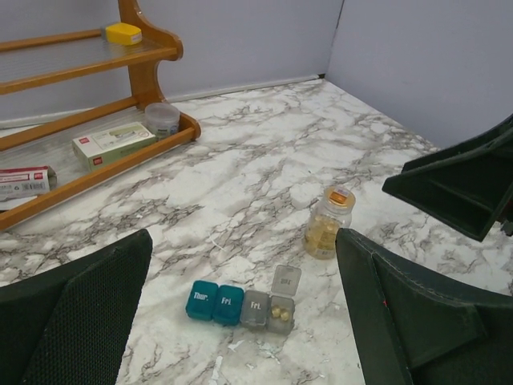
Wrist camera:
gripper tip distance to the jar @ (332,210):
0.242 meters.
